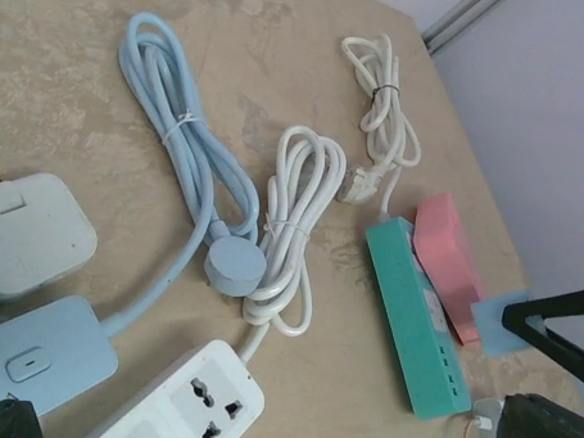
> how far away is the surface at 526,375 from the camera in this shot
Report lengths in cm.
52.3 centimetres.
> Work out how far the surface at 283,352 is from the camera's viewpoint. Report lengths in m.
0.335 metres.
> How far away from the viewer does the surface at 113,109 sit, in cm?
33.4 centimetres.
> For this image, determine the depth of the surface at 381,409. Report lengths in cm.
37.0 centimetres.
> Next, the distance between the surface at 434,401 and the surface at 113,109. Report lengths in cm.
30.7 centimetres.
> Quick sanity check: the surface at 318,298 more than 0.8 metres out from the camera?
No.
